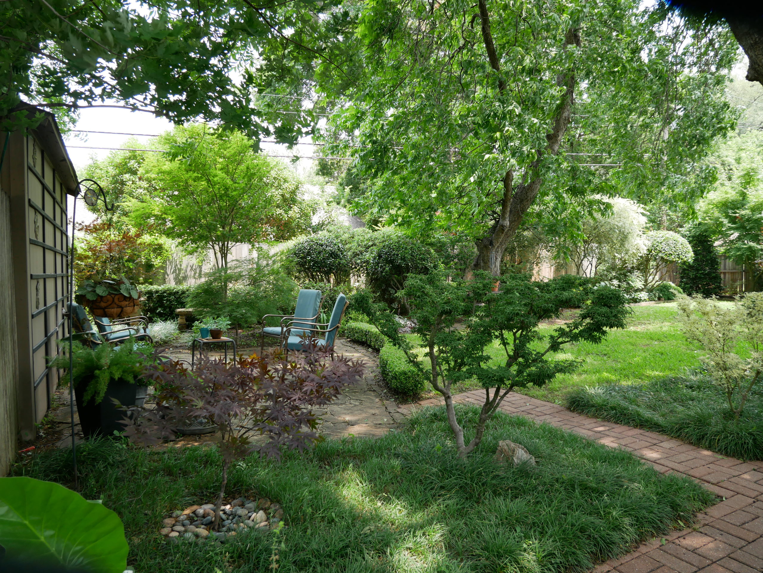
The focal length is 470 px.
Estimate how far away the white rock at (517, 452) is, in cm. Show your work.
Edges: (494, 456), (535, 463)
True size ≈ 29.8 cm
Size in the image = sqrt((535 - 494)^2 + (463 - 456)^2) = 42 px
Distance = focal length * true size / size in the image = 470 * 29.8 / 42 = 333.5 cm
